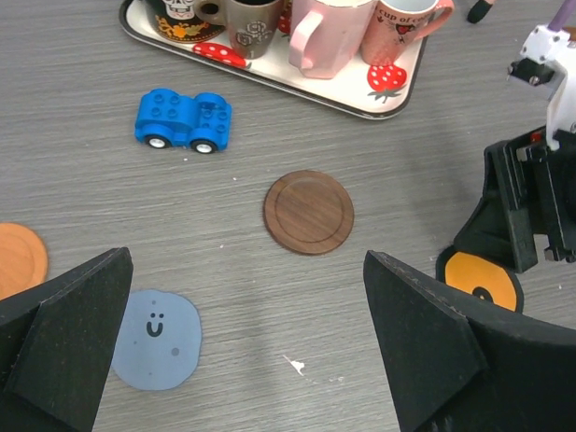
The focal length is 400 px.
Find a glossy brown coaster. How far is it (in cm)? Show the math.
Position in the image: (307, 208)
Opposite edges: (263, 212), (353, 212)
Size in pixels = 353 - 263 = 90 px
True size ≈ 8.9 cm
Distance from the camera = focal length * true size / size in pixels = 400 * 8.9 / 90 = 39.6 cm
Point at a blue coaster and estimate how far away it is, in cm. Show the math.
Position in the image: (159, 339)
Opposite edges: (148, 390), (171, 293)
Size in pixels = sqrt((171 - 148)^2 + (390 - 293)^2) = 100 px
True size ≈ 8.2 cm
Distance from the camera = focal length * true size / size in pixels = 400 * 8.2 / 100 = 32.8 cm
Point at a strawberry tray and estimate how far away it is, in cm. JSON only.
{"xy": [371, 96], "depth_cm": 45.9}
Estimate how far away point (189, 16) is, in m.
0.437
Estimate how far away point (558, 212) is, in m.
0.276
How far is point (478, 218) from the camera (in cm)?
33.5
